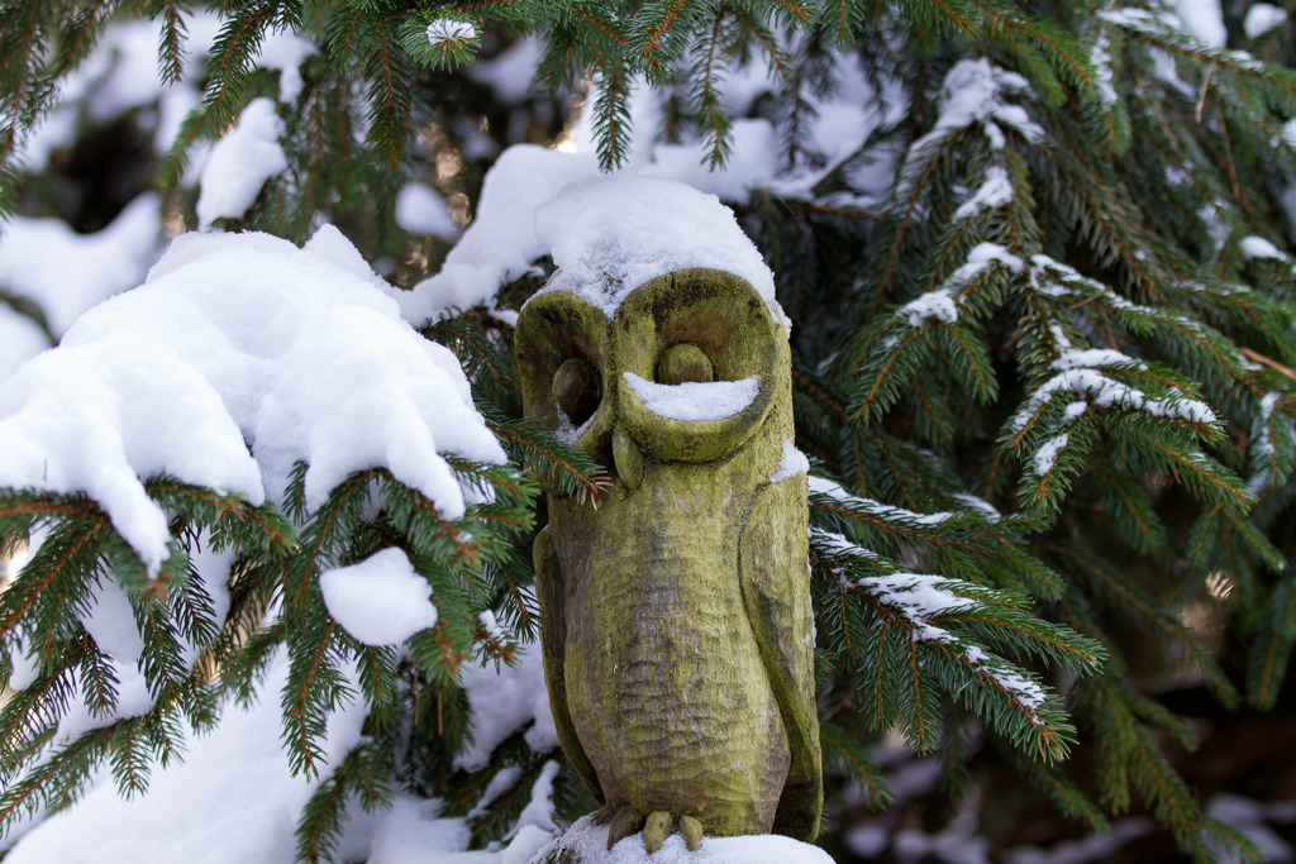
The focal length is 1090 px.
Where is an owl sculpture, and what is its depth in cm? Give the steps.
Location: (677, 558)
Opposite edges: (646, 283), (697, 844)
Span in pixels = √((697 - 646)² + (844 - 283)²) = 563 px
Physical span ≈ 39.0 cm
Depth = focal length × physical span / span in pixels = 1090 × 39.0 / 563 = 75.5 cm
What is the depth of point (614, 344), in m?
0.768
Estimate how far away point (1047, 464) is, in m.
0.900
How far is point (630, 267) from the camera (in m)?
0.794
